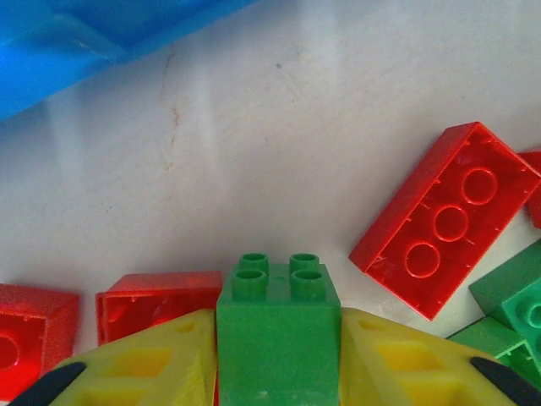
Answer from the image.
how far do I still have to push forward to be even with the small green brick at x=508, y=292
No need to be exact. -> ~3 cm.
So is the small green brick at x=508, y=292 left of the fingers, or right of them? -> Right.
